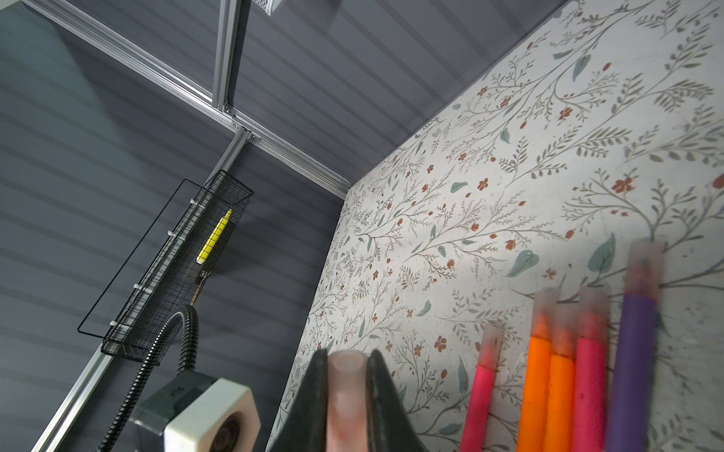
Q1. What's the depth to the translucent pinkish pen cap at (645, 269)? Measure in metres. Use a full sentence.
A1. The range from the camera to the translucent pinkish pen cap at (645, 269) is 0.168 metres.

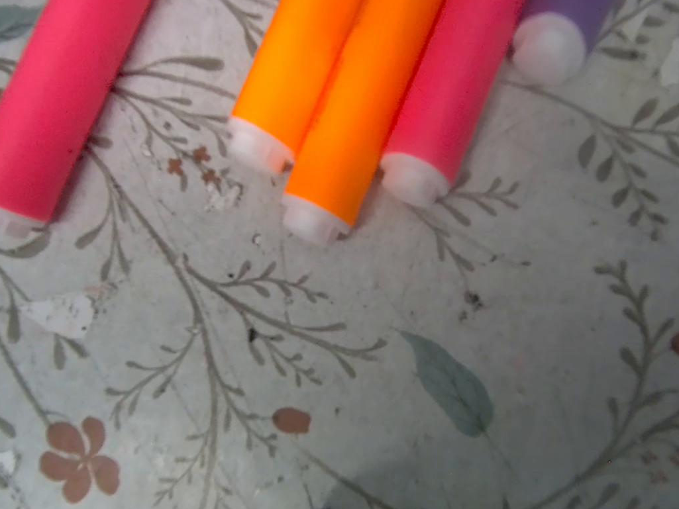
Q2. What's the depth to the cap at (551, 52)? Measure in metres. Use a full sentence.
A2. The range from the camera to the cap at (551, 52) is 0.087 metres.

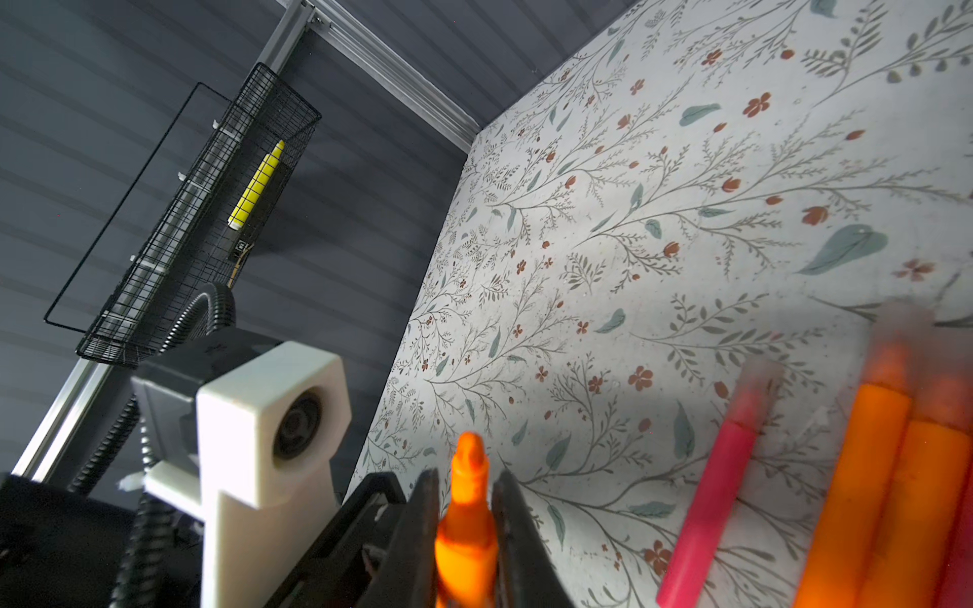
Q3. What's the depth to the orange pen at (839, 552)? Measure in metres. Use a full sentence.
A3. The range from the camera to the orange pen at (839, 552) is 0.132 metres.

